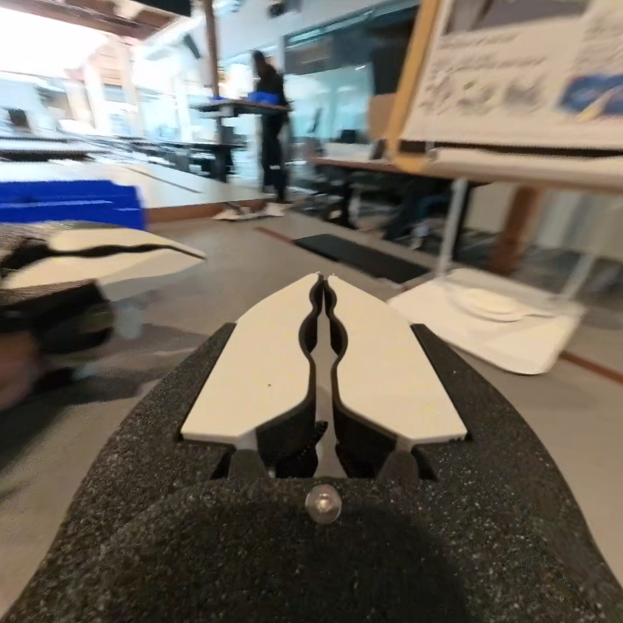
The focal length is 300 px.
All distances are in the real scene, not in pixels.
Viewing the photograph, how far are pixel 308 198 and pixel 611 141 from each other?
501.6 cm

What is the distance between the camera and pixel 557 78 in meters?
0.249

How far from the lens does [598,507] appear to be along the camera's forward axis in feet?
0.540

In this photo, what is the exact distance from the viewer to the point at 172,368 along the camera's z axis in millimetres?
255

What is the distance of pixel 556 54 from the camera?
24.9cm

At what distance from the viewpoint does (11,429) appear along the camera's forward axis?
20.1cm

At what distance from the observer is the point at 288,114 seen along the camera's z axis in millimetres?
3205

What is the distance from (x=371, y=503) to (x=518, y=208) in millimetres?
2553

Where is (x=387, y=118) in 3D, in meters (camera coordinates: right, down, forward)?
(0.468, -1.185, 1.739)

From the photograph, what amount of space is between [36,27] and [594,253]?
7521mm

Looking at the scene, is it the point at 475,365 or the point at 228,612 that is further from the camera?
the point at 475,365

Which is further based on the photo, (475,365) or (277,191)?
(277,191)

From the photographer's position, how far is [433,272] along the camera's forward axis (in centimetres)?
46.2

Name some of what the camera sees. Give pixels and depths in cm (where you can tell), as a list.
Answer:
- blue bin (63, 200)
- person (272, 124): 322.1 cm

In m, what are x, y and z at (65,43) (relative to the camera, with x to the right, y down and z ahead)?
(-3.936, -4.322, 4.754)

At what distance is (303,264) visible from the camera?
1.543 ft

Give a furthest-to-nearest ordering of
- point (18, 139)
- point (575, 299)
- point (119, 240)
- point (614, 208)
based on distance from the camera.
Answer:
1. point (18, 139)
2. point (575, 299)
3. point (614, 208)
4. point (119, 240)

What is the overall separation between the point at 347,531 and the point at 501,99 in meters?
0.384
